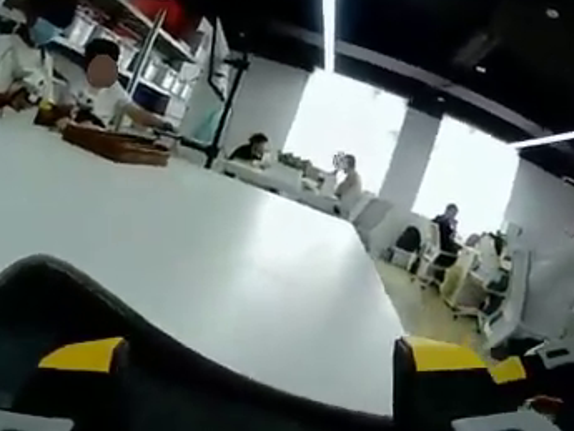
Q1. Distance from camera: which is greater, point [190, 50] or point [443, 117]?
[A] point [190, 50] [B] point [443, 117]
A1. [B]

Q2. In this photo, does point [203, 40] lie less than 2 meters from the point the shot was taken from?
[A] No [B] Yes
A2. [A]

Q3. what depth is point [157, 87] at
[A] 2.5 meters [B] 3.5 meters [C] 6.9 meters [D] 4.9 meters
A3. [B]

Q4. Is point [167, 203] or point [160, 60] the nearer one?
[A] point [167, 203] [B] point [160, 60]
A4. [A]

Q5. Report the depth value at point [558, 167].
[A] 2.9 meters [B] 5.2 meters
A5. [B]

Q6. dist point [203, 40] to point [558, 167]?
[A] 6.7 meters [B] 12.7 meters
A6. [A]

